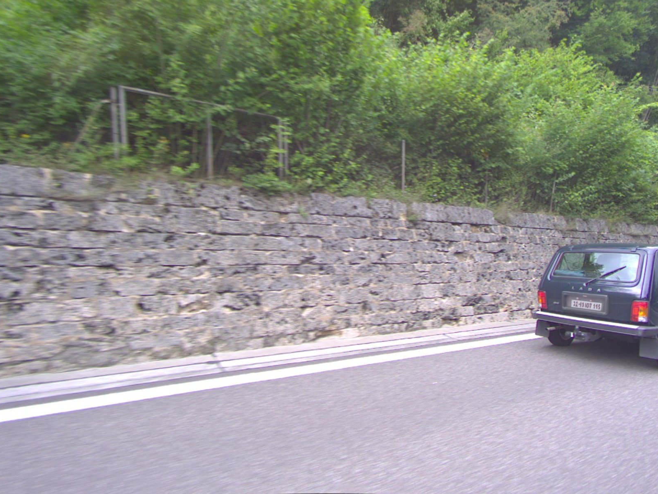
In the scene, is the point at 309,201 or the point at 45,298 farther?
the point at 309,201

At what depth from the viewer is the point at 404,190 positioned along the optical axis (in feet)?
26.0

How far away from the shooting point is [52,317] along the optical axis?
458 cm

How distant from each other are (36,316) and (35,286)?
0.35 meters

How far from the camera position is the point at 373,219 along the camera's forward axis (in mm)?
7266

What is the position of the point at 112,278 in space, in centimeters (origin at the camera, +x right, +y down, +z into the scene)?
(-265, 36, 497)

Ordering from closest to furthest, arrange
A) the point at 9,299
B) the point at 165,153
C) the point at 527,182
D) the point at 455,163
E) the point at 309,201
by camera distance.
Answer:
the point at 9,299, the point at 165,153, the point at 309,201, the point at 455,163, the point at 527,182

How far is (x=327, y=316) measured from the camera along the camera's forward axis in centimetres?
639

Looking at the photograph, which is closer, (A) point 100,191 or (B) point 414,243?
(A) point 100,191

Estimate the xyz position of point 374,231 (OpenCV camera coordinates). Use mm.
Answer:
(820, -256, 7218)

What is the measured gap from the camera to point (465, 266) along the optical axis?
819cm

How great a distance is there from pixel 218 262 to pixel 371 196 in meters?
3.08

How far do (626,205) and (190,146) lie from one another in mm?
12727

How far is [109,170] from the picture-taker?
542cm

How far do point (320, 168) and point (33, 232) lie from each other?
425 centimetres

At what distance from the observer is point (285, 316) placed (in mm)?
5990

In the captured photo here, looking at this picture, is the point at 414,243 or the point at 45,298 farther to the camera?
the point at 414,243

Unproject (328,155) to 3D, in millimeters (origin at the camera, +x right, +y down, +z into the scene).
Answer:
(-5, -1530, 7069)

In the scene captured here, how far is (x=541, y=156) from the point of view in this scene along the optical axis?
10.2 metres

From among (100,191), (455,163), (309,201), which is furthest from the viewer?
(455,163)

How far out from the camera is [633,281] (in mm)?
4769

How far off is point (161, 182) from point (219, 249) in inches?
46.2

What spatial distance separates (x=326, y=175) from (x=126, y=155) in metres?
3.30
